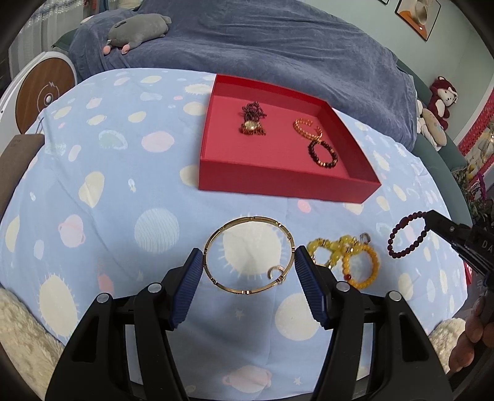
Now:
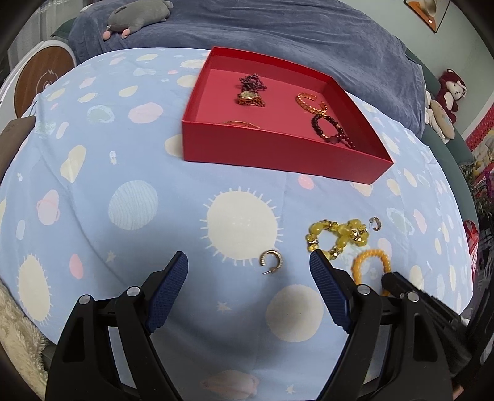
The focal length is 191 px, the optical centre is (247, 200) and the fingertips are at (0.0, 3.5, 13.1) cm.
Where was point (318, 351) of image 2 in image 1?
[319, 347]
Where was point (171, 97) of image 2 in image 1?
[180, 126]
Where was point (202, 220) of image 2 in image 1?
[218, 243]
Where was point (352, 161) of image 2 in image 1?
[344, 186]
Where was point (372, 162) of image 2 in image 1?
[362, 185]
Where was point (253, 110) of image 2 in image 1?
[256, 139]
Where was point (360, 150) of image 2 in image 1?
[351, 175]
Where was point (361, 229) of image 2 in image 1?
[352, 244]
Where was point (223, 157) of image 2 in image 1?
[233, 187]
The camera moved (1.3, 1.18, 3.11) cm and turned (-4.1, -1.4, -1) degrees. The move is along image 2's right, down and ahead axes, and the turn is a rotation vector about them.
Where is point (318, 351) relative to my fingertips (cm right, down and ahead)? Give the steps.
Same point in image 1: (319, 347)
Lens distortion: too large to triangulate
Estimated depth ≈ 11.2 cm
Right of the camera ≈ 5.9 cm
Down from the camera ≈ 12.5 cm
Offset = (right, down, depth) - fingertips = (5.9, 12.5, 11.2) - (0.0, 3.5, 13.1) = (5.9, 9.0, -1.9) cm
Between the fingers? no
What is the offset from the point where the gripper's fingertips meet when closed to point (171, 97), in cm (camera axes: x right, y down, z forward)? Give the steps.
Same point in image 1: (180, 126)
Lens distortion: too large to triangulate
Estimated depth ≈ 22.3 cm
Right of the camera ≈ -10.6 cm
Down from the camera ≈ -14.3 cm
Offset = (right, down, depth) - fingertips = (-10.6, -14.3, 22.3) - (0.0, 3.5, 13.1) = (-10.6, -17.8, 9.2) cm
Between the fingers? no
